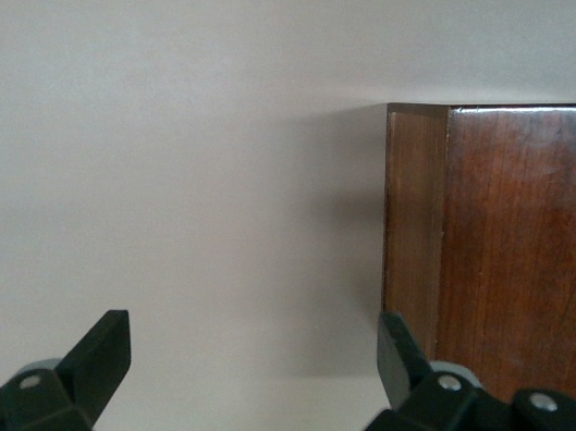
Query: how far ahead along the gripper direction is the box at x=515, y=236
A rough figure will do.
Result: The forward distance from the fingertips along the tool axis to the box at x=515, y=236 is 8 inches.
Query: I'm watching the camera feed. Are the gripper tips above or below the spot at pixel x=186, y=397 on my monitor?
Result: In the image, the gripper tips are above the spot at pixel x=186, y=397.
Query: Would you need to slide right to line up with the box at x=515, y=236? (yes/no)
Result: yes
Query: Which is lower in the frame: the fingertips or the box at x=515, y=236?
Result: In the frame, the fingertips appear lower than the box at x=515, y=236.
